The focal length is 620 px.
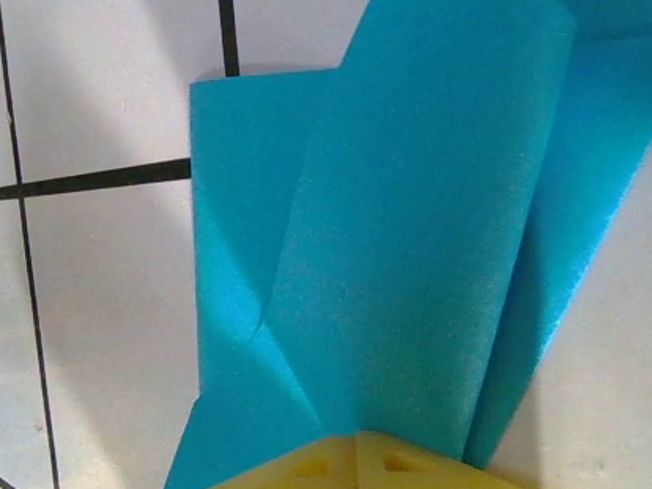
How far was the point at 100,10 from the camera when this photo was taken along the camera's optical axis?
5.29 inches

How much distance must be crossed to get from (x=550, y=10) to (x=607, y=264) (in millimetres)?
28

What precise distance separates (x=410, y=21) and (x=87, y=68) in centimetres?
9.0

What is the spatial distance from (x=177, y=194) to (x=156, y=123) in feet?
0.049

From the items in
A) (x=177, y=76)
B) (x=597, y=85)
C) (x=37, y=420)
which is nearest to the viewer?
(x=597, y=85)

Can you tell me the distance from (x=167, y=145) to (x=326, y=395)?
59 mm

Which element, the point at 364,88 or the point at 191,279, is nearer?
the point at 364,88

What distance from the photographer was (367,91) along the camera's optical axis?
0.086 m

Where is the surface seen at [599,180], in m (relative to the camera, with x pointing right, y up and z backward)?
(0.029, 0.007, -0.066)

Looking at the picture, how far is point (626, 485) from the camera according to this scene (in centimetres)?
6.8

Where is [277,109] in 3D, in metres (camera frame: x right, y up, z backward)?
(-0.007, 0.021, -0.097)

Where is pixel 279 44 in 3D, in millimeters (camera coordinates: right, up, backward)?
(-7, 31, -98)

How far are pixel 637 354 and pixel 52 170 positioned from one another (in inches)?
5.65

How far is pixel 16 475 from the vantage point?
0.685 ft

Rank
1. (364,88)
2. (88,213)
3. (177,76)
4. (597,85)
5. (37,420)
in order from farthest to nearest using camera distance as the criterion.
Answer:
1. (37,420)
2. (88,213)
3. (177,76)
4. (364,88)
5. (597,85)

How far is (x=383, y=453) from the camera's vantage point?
0.082 meters

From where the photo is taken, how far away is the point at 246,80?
10.0 cm

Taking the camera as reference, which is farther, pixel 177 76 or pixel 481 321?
pixel 177 76

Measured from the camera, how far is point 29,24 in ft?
0.525

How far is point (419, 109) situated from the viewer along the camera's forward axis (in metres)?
0.080

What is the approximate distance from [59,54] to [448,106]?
0.112 metres

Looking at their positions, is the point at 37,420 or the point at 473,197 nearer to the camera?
the point at 473,197

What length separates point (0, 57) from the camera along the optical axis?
17.5 centimetres
